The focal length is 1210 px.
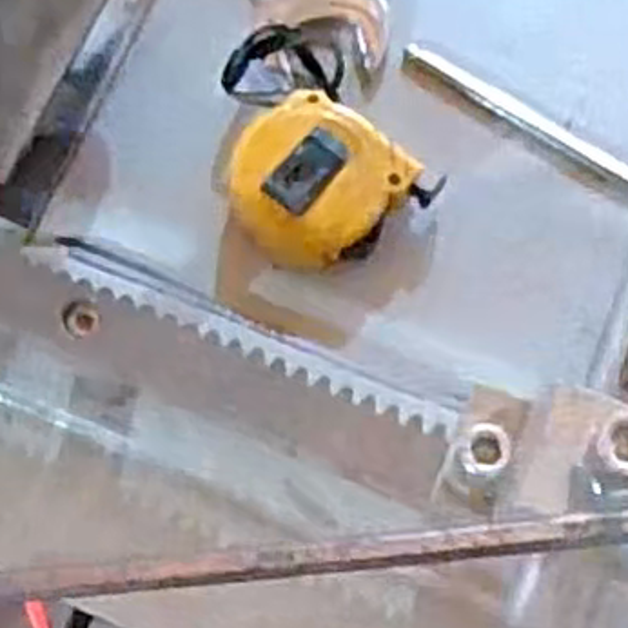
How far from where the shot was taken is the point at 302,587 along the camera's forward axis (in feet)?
1.383

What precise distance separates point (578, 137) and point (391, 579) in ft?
0.616

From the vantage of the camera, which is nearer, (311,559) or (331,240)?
(311,559)

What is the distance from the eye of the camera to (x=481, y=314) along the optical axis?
1.507 ft

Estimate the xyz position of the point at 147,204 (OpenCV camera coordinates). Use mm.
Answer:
(-66, -44, 479)

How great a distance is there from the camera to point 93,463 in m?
0.437

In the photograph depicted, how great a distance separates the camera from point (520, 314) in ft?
1.508

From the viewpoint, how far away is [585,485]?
0.329 meters

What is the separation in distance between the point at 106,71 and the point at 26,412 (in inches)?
5.84

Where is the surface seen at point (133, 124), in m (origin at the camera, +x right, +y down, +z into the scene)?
(-0.073, -0.077, 0.489)

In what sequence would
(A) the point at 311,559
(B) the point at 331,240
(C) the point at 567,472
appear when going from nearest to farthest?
1. (A) the point at 311,559
2. (C) the point at 567,472
3. (B) the point at 331,240

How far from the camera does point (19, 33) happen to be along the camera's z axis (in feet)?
1.467

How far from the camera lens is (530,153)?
484 mm

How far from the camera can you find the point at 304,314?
1.475 ft

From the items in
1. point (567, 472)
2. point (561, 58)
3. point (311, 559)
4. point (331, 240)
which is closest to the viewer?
point (311, 559)

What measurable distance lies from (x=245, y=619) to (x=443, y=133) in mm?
205

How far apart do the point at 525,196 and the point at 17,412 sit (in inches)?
8.33

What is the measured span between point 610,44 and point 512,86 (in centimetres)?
4.4

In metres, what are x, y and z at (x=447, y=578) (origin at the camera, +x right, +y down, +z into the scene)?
(0.046, 0.092, 0.422)

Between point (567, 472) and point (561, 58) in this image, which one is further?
point (561, 58)

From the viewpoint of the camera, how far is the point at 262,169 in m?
0.443

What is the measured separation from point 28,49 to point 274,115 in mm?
96
